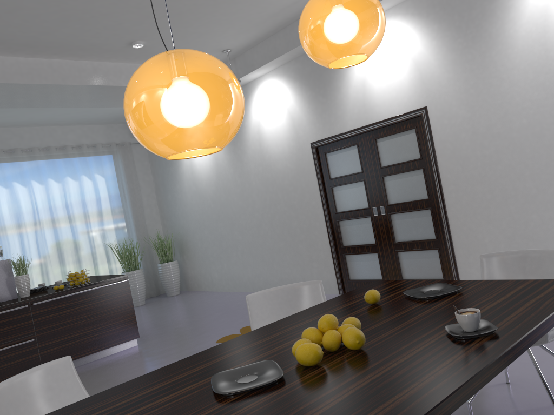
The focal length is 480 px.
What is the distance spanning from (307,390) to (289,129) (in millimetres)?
5517

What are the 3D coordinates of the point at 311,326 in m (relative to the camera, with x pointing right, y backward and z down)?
(0.15, -2.08, 0.52)

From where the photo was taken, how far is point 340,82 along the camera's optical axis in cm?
588

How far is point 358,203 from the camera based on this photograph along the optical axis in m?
5.99

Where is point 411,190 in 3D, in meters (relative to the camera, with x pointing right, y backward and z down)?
(1.52, -5.40, -0.19)

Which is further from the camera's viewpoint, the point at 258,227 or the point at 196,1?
the point at 258,227

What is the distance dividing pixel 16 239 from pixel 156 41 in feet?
14.7

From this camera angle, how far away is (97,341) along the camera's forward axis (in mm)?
5365

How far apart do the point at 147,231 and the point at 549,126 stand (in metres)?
7.47

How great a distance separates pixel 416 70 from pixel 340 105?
1.11m

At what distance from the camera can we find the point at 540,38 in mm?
4176

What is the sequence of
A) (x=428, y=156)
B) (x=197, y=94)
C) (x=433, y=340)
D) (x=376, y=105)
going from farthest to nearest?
(x=376, y=105) → (x=428, y=156) → (x=433, y=340) → (x=197, y=94)

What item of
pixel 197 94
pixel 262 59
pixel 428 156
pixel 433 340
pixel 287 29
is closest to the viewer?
pixel 197 94

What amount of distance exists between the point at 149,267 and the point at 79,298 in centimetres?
419

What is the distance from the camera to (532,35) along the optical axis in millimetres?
4226

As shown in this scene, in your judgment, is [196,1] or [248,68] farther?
[248,68]

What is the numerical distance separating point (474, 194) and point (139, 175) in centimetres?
682

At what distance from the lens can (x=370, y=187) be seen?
5.80m

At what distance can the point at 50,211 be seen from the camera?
8421 mm

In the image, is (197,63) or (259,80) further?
(259,80)

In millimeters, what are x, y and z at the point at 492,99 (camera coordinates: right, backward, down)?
(2048, -4558, -1030)

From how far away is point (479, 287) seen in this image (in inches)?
86.4

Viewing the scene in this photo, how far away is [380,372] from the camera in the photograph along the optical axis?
1.42m
